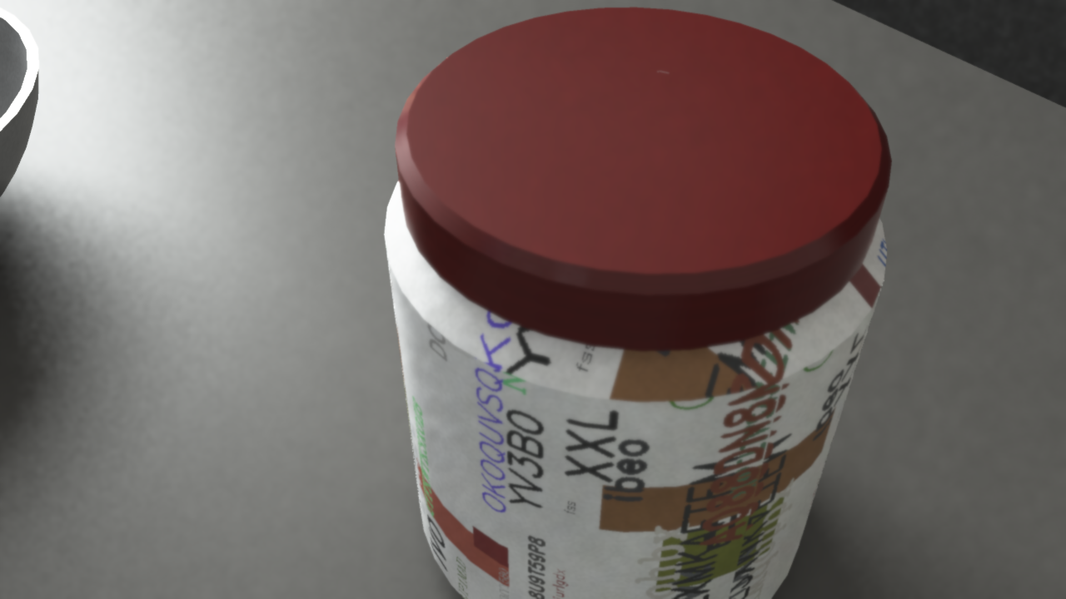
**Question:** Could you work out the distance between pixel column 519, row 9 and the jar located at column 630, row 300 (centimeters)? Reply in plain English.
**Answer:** Approximately 29.5 cm.

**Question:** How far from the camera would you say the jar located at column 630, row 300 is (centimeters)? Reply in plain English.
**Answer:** 13.8 cm.

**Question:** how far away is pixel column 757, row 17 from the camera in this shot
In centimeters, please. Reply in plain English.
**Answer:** Roughly 40.4 cm from the viewpoint.

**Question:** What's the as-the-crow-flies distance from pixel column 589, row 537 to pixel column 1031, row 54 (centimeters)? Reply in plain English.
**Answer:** 40.3 cm or so.

